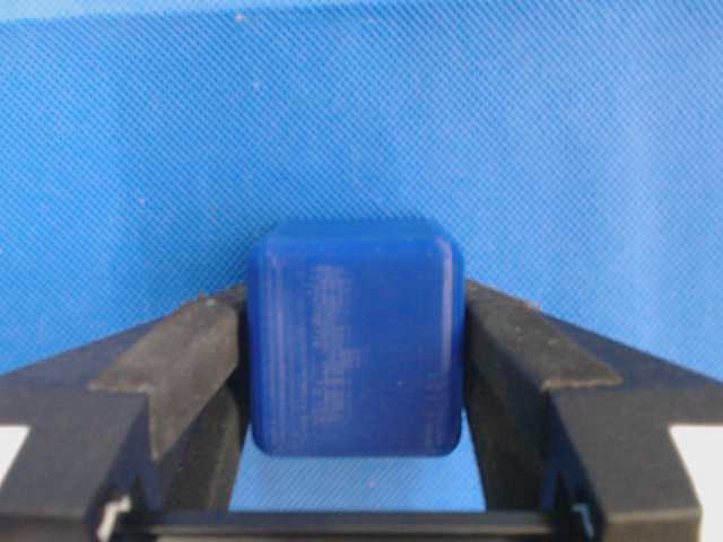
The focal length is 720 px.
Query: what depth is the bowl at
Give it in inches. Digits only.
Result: no bowl in view
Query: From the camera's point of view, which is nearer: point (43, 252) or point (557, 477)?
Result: point (557, 477)
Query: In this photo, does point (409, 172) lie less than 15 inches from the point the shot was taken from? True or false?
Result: true
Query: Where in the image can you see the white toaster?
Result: white toaster not found
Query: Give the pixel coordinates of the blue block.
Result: (356, 337)
